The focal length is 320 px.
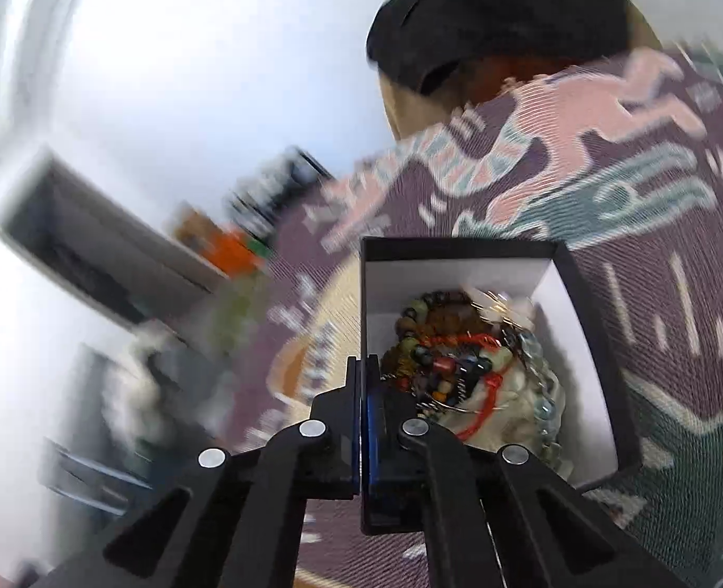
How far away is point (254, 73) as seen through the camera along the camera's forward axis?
1309 mm

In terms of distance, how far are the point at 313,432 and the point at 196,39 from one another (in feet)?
6.20

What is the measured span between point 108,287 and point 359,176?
137.82 inches

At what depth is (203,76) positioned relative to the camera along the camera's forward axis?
1.30 meters

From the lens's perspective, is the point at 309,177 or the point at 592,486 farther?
the point at 309,177

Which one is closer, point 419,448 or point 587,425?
point 419,448

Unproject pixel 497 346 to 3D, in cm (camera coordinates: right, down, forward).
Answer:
(7.2, 2.8, 15.7)

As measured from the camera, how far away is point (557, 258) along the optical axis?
6.37 inches

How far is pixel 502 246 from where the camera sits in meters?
0.16

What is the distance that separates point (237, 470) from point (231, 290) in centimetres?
275.4

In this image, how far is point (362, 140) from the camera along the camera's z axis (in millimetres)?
1640

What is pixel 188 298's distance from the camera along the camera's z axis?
9.183ft

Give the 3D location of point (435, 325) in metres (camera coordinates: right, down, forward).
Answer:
(0.041, 0.018, 0.174)

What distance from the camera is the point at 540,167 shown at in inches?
8.89

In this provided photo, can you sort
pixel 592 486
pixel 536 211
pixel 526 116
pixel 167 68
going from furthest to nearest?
pixel 167 68, pixel 526 116, pixel 536 211, pixel 592 486

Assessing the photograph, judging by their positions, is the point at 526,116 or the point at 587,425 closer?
the point at 587,425

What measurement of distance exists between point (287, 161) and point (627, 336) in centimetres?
181.5

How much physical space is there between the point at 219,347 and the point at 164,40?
2.10m

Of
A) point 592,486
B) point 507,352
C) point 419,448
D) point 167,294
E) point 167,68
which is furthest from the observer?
point 167,294

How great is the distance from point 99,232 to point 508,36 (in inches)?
118.92

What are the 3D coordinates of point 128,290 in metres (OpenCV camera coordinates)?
(-2.378, -0.014, 2.670)

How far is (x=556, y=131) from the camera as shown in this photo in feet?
0.74

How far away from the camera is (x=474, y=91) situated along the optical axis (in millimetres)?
398
